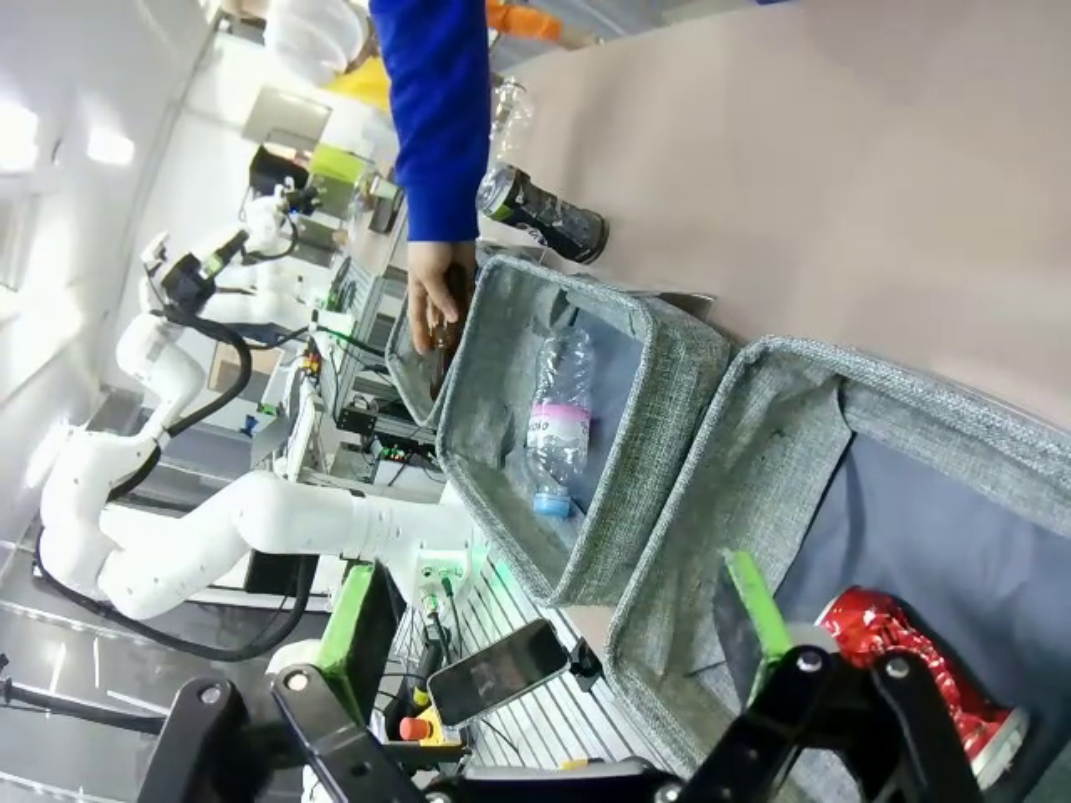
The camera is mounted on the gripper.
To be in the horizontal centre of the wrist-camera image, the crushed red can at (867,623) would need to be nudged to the left.
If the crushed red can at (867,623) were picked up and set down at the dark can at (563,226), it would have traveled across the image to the left.
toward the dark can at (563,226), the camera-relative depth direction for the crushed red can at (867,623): farther
